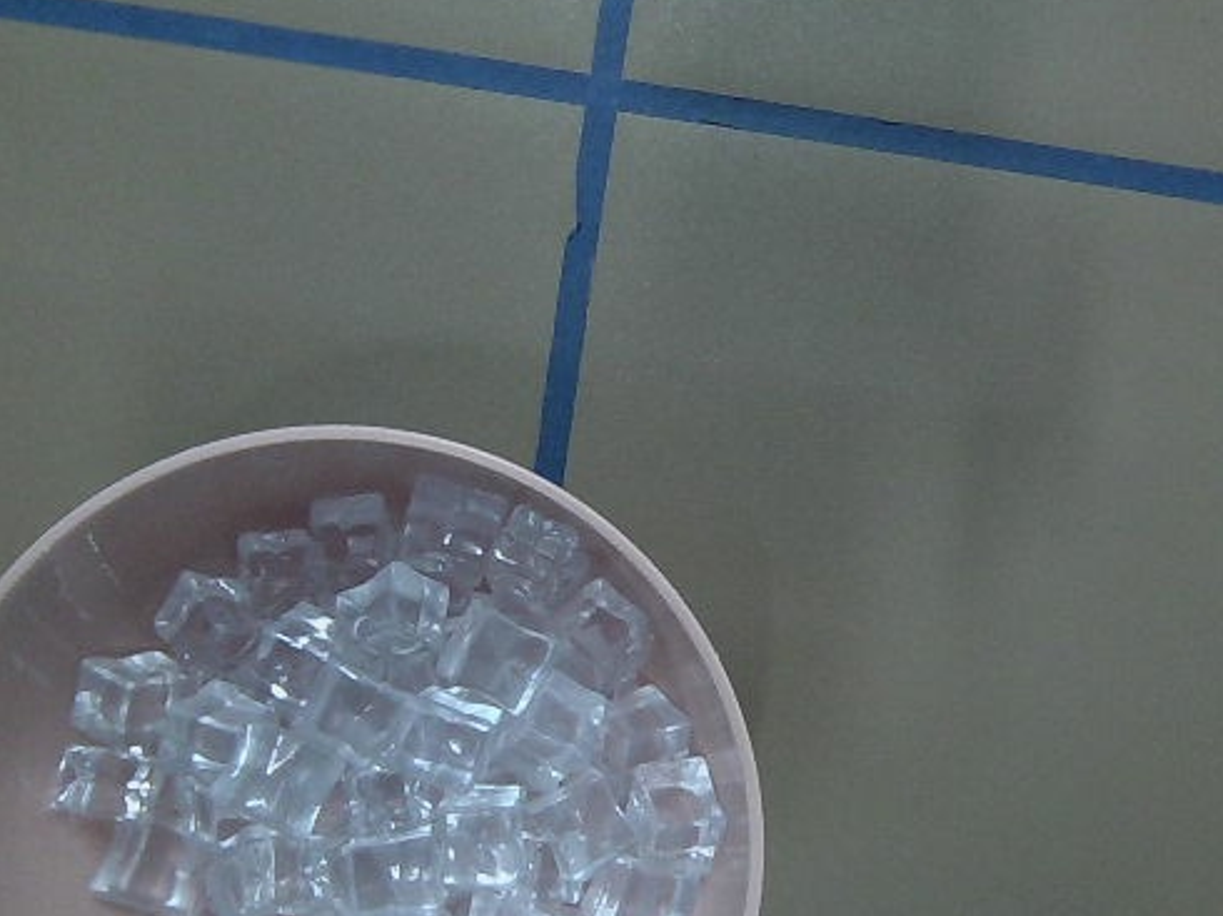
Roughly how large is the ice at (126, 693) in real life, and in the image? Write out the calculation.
Physical size ~ 2.5 cm
Endpoints: (120, 744), (131, 654)
Size in pixels = sqrt((131 - 120)**2 + (744 - 654)**2) = 91 px
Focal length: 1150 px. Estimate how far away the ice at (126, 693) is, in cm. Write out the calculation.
Depth = focal length * physical size / size in pixels = 1150 * 2.5 / 91 = 31.6 cm
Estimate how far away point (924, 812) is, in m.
0.38
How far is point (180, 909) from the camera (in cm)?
32.8
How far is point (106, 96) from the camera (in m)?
0.36
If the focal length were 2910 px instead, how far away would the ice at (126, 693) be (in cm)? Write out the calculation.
Depth = focal length * physical size / size in pixels = 2910 * 2.5 / 91 = 79.9 cm
